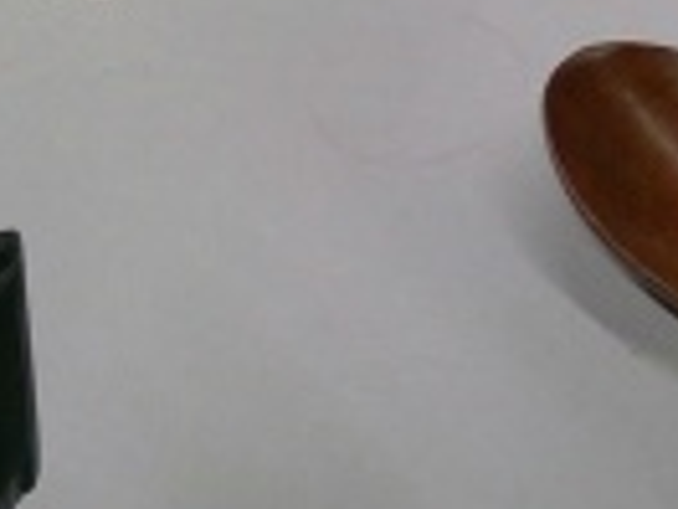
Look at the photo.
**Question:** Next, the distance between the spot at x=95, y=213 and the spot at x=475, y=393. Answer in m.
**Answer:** 0.075 metres.

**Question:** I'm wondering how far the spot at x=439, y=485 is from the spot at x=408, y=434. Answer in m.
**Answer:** 0.009 metres.

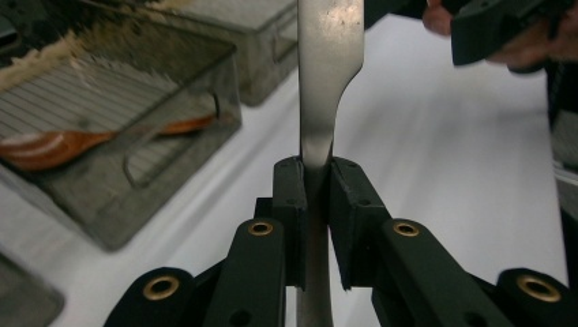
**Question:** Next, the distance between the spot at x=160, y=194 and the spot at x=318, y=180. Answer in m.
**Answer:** 0.146 metres.

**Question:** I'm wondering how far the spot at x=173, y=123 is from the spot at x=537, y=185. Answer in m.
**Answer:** 0.307 metres.

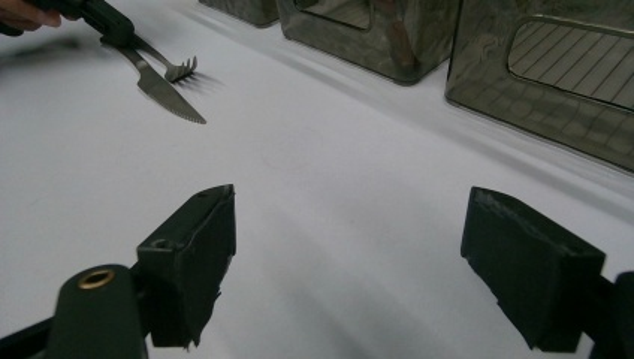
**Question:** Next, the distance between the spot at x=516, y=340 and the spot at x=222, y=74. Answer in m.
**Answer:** 0.266 metres.

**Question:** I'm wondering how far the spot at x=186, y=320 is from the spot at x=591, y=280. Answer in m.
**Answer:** 0.080 metres.

